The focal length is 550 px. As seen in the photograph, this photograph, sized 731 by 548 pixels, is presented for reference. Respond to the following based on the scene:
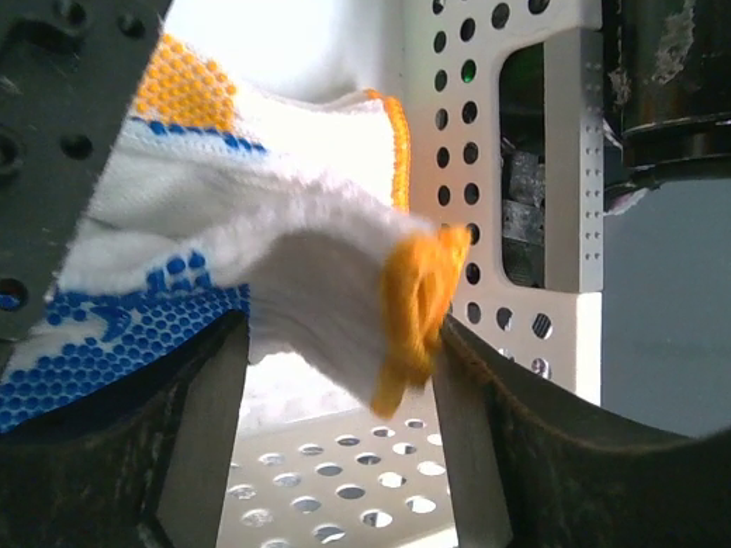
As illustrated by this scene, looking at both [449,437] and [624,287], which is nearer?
[449,437]

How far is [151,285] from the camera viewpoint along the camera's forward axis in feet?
0.462

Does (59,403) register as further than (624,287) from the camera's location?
No

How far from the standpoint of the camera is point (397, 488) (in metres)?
0.174

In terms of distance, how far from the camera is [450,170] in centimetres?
21.1

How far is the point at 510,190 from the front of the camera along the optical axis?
7.72 inches

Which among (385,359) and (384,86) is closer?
(385,359)

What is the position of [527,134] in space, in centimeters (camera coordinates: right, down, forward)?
(5.5, -4.8, 18.8)

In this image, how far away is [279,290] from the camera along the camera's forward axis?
0.150 m

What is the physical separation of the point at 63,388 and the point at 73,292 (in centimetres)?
2.9

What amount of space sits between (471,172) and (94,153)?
0.153m

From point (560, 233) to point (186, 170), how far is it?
0.372 feet

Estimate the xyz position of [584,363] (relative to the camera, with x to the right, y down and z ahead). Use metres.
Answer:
(0.068, 0.028, 0.176)

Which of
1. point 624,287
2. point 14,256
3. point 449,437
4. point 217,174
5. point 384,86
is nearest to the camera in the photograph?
point 14,256

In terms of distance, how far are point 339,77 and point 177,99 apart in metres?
0.070

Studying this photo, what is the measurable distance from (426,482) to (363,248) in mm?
88

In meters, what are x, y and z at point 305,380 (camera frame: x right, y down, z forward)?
(-0.023, 0.041, 0.216)

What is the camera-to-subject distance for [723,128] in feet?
0.469

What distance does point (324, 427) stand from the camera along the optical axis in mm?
216

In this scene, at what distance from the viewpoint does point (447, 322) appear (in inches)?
5.27

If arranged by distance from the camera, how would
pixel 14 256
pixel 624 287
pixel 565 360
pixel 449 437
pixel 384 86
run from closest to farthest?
pixel 14 256
pixel 449 437
pixel 565 360
pixel 384 86
pixel 624 287

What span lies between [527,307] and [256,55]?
131mm

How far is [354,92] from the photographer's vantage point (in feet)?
0.711
